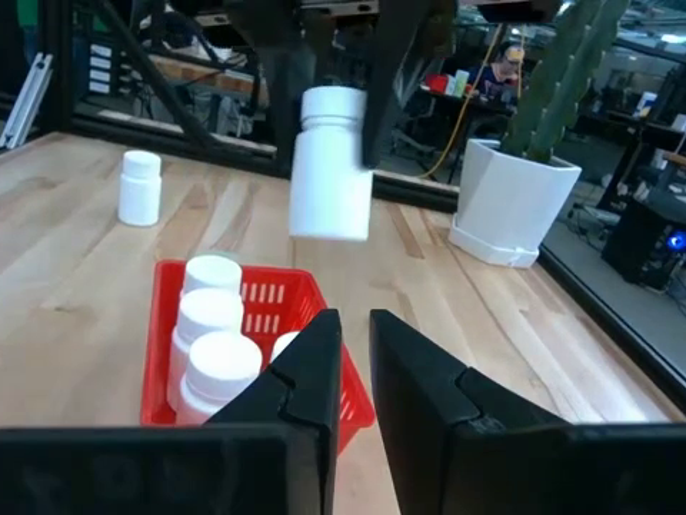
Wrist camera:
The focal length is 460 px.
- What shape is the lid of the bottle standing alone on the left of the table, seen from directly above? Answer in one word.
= Round
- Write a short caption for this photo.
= Robot grippers sorting white bottles into a red basket
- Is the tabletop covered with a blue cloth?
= No, it's bare wood.
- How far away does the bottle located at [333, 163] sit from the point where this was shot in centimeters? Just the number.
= 21.2
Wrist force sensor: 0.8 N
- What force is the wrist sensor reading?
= 0.8 N
